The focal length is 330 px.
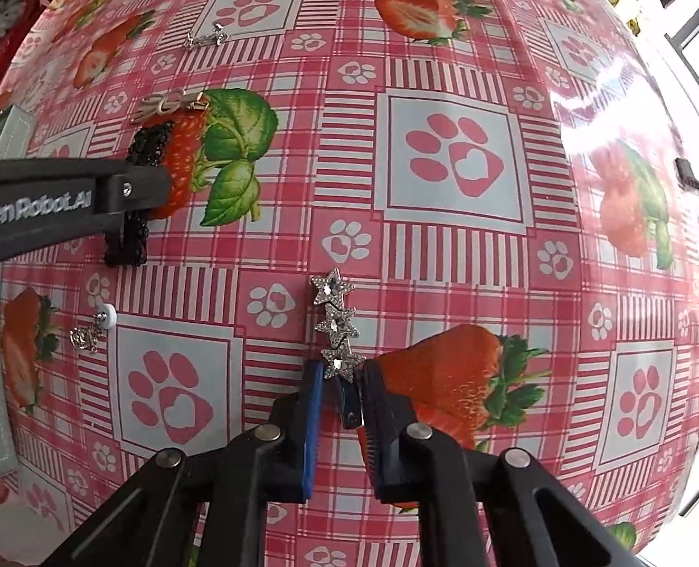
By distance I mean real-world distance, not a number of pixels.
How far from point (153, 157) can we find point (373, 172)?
0.361 ft

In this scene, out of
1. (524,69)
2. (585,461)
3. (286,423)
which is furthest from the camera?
(524,69)

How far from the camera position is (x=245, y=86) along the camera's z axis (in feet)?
0.48

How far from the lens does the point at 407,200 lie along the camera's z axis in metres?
0.14

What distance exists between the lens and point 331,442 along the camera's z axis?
0.401ft

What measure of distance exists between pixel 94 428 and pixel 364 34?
27.2 cm

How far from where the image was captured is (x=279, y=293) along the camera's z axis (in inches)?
5.16

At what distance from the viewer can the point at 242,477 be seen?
60 mm

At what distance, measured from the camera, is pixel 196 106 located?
0.14 metres

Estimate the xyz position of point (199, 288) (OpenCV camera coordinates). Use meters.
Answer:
(-0.065, 0.002, 0.132)

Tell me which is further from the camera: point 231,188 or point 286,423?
point 231,188

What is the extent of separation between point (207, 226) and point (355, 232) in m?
0.07

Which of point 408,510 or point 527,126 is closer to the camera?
point 408,510

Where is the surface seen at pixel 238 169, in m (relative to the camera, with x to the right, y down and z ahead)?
(-0.051, -0.053, 0.138)

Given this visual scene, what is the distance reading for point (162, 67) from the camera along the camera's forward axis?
15.1 cm

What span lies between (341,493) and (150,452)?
0.10m

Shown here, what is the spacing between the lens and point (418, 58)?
14.6 centimetres

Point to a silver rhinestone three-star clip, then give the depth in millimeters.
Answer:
[337, 325], 126 millimeters
